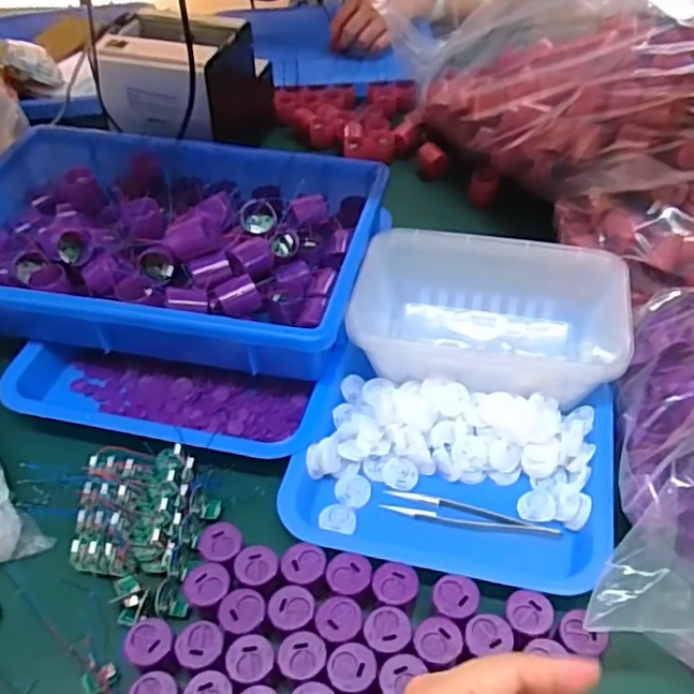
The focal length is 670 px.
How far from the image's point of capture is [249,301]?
542 millimetres

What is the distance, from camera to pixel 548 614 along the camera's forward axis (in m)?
0.390

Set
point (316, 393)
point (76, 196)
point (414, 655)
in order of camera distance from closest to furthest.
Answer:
point (414, 655) < point (316, 393) < point (76, 196)

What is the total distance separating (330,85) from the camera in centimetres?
89.9

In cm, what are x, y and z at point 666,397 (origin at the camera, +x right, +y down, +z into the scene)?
(22.5, 3.6, 46.2)

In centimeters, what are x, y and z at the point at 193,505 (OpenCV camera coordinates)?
(-10.8, 11.4, 47.1)

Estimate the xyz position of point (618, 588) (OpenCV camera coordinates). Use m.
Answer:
(0.151, 0.134, 0.358)

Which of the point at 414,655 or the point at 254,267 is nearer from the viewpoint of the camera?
the point at 414,655

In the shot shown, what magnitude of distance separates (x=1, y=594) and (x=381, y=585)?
255 millimetres

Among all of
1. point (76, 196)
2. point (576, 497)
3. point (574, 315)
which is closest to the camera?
point (576, 497)

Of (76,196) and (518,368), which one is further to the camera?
(76,196)

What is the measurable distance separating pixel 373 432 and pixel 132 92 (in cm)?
47.2

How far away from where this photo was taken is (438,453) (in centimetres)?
49.1

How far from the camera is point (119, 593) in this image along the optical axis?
422mm

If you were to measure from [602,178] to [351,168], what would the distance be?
0.230m

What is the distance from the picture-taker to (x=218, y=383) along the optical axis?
56.4 centimetres

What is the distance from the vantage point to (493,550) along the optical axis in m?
0.437

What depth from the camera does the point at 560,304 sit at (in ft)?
1.916

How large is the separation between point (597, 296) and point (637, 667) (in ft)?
0.955

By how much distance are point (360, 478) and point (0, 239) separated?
1.370 feet

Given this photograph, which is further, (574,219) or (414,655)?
(574,219)

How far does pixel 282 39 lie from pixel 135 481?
88.9 centimetres

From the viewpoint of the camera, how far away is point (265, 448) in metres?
0.479
